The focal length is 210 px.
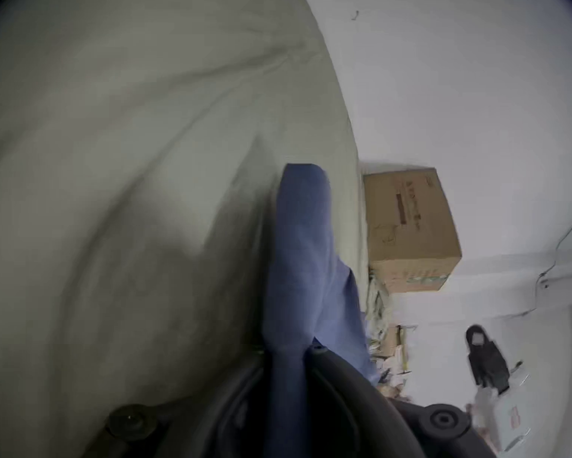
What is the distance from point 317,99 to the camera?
1.017 feet

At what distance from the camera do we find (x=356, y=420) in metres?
0.04

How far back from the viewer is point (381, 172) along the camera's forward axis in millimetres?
1233

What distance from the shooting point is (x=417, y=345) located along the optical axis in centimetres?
242.7

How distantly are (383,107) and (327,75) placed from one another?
1.850ft

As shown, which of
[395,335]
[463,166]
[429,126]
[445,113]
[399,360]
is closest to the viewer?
[445,113]

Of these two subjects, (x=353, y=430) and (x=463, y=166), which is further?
(x=463, y=166)

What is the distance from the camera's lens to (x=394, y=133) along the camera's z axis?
972 mm

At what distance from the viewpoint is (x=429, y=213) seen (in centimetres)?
95.8

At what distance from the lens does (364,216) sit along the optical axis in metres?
0.95

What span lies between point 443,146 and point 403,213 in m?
0.49

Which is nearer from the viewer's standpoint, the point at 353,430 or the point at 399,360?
the point at 353,430

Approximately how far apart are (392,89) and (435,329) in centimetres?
323.3

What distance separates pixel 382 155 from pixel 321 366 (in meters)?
1.28

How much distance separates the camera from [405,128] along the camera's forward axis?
92.8 cm

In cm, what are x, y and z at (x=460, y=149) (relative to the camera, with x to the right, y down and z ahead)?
(100.0, -48.9, 90.5)

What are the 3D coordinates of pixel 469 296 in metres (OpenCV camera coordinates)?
(2.877, 0.969, 2.374)

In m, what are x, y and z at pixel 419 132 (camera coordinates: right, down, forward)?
(0.703, -0.533, 0.918)

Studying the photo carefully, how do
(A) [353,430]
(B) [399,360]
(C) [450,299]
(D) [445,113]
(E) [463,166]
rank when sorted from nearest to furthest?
1. (A) [353,430]
2. (D) [445,113]
3. (E) [463,166]
4. (B) [399,360]
5. (C) [450,299]

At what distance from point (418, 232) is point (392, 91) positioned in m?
0.70

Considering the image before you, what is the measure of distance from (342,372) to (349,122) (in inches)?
39.22

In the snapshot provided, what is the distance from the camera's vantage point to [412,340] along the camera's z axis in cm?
250.4

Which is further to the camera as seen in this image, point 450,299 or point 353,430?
point 450,299
